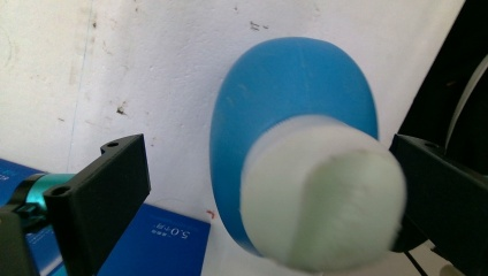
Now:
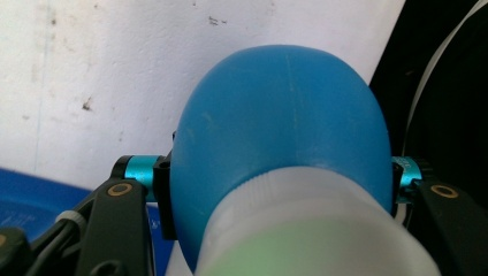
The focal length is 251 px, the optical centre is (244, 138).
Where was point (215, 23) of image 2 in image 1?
[257, 28]
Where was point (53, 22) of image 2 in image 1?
[94, 25]
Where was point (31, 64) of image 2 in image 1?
[70, 67]
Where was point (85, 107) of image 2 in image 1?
[119, 111]
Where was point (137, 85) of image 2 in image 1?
[173, 90]
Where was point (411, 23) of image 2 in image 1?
[456, 31]
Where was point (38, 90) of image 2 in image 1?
[75, 92]
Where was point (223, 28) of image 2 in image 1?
[265, 33]
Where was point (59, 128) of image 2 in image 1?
[92, 131]
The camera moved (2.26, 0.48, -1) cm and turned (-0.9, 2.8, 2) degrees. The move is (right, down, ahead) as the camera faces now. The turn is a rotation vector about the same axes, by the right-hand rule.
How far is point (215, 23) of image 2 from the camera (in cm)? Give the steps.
Same point in image 1: (257, 28)
Lens distortion: small
With the camera's turn undone = (257, 28) rotated by (0.9, -2.8, -2) degrees = (241, 23)
Parallax in x = 241 − 215 = 26 px
Pixels from centre = 241 − 244 = -3 px
Depth = (focal length × move right − pixels from centre × move ahead) ÷ parallax = (251 × 2.26 − (-3) × (-1)) ÷ 26 = (567.26 − 3) ÷ 26 = 564.26 ÷ 26 = 21.7 cm
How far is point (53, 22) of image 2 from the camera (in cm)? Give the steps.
Same point in image 1: (94, 25)
Lens distortion: small
With the camera's turn undone = (94, 25) rotated by (0.9, -2.8, -2) degrees = (72, 22)
Parallax in x = 72 − 53 = 19 px
Pixels from centre = 72 − 244 = -172 px
Depth = (focal length × move right − pixels from centre × move ahead) ÷ parallax = (251 × 2.26 − (-172) × (-1)) ÷ 19 = (567.26 − 172) ÷ 19 = 395.26 ÷ 19 = 20.8 cm
